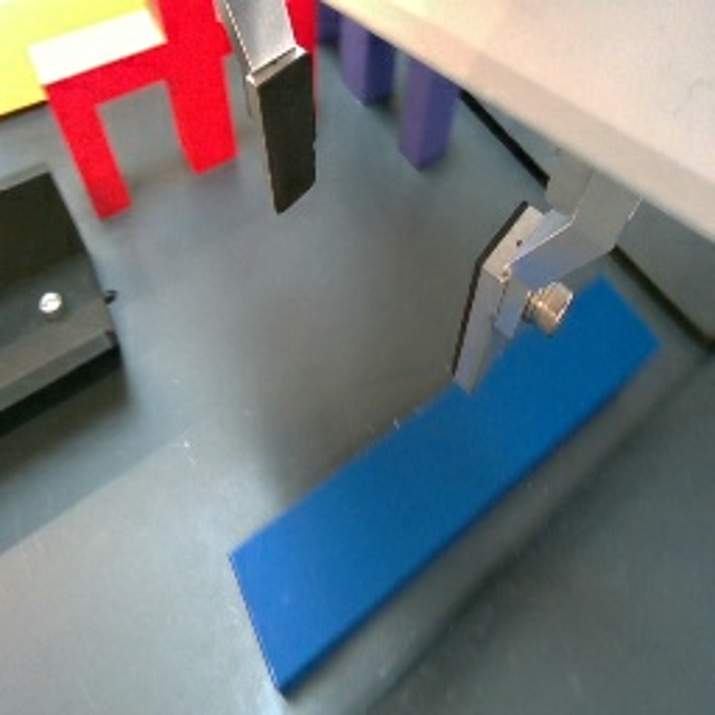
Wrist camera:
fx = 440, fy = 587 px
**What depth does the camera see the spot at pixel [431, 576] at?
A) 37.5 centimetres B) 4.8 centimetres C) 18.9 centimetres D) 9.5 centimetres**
C)

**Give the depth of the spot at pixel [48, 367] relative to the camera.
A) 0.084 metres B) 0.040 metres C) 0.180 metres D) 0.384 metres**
C)

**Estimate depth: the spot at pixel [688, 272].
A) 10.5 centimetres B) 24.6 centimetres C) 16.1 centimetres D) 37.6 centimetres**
B)

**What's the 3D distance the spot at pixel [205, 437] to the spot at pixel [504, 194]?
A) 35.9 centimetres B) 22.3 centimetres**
B)

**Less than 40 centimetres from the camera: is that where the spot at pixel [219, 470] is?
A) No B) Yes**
B)

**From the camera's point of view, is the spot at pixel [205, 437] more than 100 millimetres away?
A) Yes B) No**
A)

